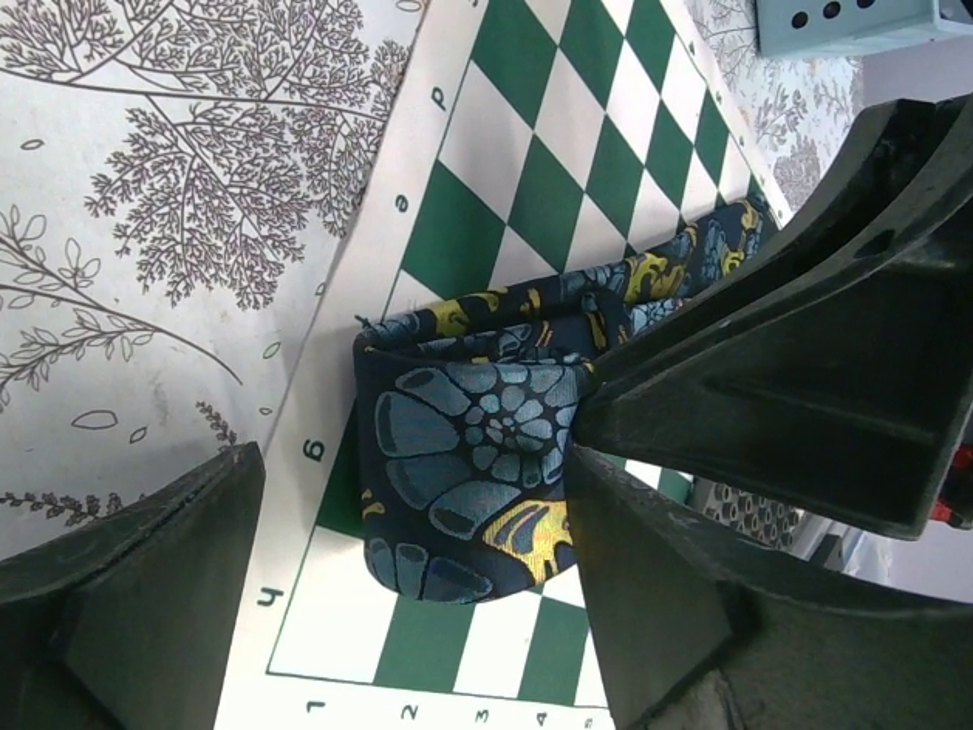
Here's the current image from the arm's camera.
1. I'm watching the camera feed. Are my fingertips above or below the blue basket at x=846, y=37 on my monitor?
In the 2D image, the fingertips are below the blue basket at x=846, y=37.
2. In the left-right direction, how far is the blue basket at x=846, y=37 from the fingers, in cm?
23.0 cm right, approximately.
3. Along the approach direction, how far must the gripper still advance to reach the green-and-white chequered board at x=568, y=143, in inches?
Still 5.7 in.
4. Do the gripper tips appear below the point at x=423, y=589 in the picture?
No.
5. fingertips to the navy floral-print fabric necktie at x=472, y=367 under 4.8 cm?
Yes.
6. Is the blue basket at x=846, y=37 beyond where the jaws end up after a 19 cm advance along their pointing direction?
Yes.
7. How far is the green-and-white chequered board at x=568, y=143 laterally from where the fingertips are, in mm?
57 mm right, roughly.
